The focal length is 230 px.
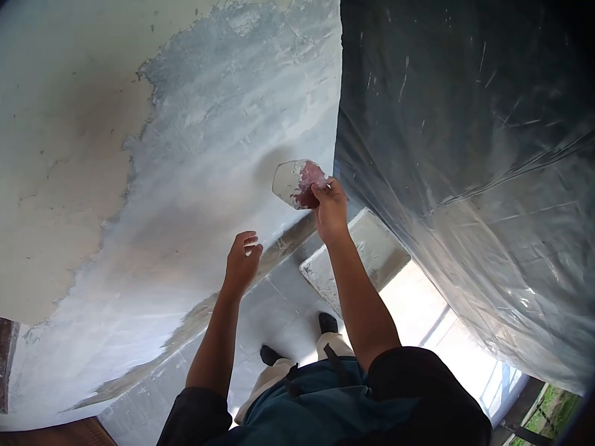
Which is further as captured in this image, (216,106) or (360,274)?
(360,274)

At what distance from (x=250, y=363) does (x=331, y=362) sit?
0.85 m

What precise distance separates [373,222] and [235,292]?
63.8 centimetres

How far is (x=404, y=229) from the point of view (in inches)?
41.14

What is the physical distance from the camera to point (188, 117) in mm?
271

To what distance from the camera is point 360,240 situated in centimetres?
87.3

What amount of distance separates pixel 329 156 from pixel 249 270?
0.49 m

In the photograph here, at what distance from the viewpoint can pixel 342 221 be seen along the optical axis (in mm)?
406

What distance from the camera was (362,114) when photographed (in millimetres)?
643

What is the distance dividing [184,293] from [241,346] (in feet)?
2.35

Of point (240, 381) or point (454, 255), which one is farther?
point (240, 381)

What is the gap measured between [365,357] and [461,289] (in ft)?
2.99

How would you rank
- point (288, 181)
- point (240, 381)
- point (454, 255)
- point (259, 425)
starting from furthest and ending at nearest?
point (240, 381) > point (454, 255) > point (288, 181) > point (259, 425)

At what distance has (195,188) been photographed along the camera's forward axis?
1.280 ft

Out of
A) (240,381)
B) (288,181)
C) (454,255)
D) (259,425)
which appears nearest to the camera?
(259,425)

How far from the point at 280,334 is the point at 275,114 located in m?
1.15

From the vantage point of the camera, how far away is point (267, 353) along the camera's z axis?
1149 mm

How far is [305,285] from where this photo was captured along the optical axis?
4.146 ft

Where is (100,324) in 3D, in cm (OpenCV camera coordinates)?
(-50.9, 26.8, 38.4)

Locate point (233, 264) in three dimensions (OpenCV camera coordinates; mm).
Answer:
(-119, 78, 409)

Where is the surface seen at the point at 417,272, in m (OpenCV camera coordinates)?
(0.804, 0.320, 1.338)

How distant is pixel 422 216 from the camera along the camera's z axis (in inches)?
31.66
